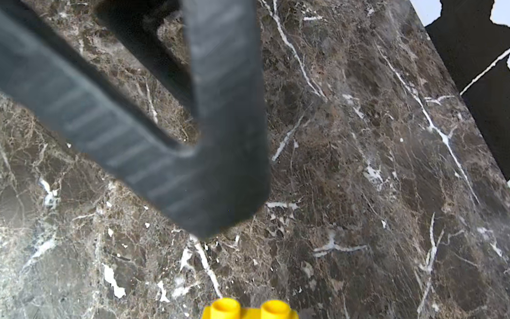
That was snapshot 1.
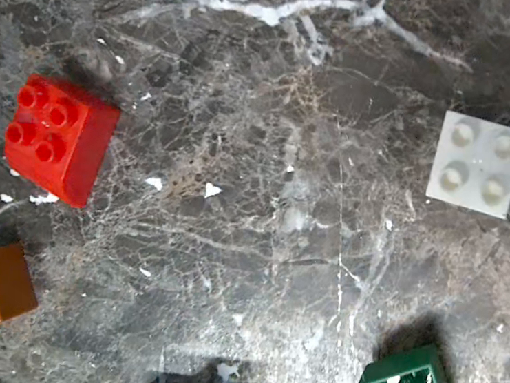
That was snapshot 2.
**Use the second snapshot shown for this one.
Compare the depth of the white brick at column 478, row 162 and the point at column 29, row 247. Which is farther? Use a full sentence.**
Of the pair the white brick at column 478, row 162 and the point at column 29, row 247, the one farther out is the point at column 29, row 247.

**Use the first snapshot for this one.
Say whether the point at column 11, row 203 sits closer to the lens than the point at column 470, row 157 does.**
Yes.

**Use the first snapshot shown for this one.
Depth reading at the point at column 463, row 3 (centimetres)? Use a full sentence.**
The camera's distance to the point at column 463, row 3 comes out to 56.9 cm.

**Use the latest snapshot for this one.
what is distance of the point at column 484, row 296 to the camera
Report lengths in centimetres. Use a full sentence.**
The image puts the point at column 484, row 296 at a depth of 17.9 cm.

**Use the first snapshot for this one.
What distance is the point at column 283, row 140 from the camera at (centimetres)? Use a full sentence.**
As far as I can tell, the point at column 283, row 140 is 39.7 cm from the camera.

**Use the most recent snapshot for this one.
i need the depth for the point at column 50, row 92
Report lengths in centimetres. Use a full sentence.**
The distance between the lens and the point at column 50, row 92 is 23.6 cm.

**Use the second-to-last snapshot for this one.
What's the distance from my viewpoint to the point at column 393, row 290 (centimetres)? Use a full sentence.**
The estimated depth of the point at column 393, row 290 from the camera is 35.4 cm.

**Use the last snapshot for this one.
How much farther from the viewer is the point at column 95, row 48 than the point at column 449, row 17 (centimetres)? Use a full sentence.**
Along the viewing axis, the point at column 95, row 48 lies beyond the point at column 449, row 17 by 7.2 cm.

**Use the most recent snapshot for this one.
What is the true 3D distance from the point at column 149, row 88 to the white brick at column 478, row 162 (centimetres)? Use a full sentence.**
The real-world distance between the point at column 149, row 88 and the white brick at column 478, row 162 is approximately 15.3 cm.

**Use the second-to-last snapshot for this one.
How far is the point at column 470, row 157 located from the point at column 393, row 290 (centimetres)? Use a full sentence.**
Measured in 3D, the distance from the point at column 470, row 157 to the point at column 393, row 290 is 26.7 cm.

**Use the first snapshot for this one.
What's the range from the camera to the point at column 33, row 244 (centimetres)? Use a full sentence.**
The distance between the lens and the point at column 33, row 244 is 26.5 cm.

